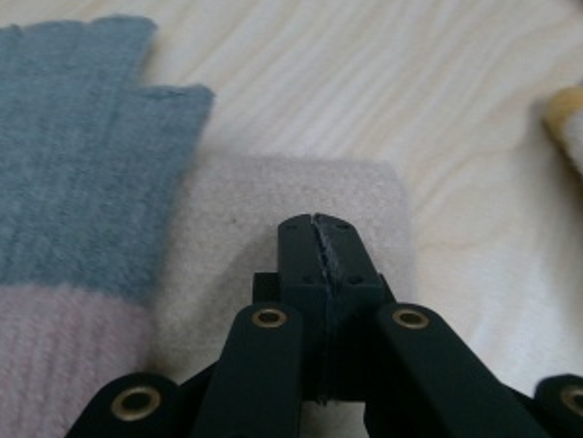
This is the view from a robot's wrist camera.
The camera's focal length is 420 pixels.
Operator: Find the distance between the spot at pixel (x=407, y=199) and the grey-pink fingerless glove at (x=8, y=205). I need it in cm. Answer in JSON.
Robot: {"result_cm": 11.8}
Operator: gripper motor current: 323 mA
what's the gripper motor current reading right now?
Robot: the gripper motor current is 323 mA.
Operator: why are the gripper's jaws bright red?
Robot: they're not, they're black
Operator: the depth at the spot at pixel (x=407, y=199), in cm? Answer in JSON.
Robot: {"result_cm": 13.6}
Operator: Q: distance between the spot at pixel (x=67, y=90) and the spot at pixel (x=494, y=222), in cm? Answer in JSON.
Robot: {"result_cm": 14.3}
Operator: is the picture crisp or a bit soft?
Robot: a bit soft and grainy
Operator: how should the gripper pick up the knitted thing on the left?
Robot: pinch a fold gently, don't snag the knit
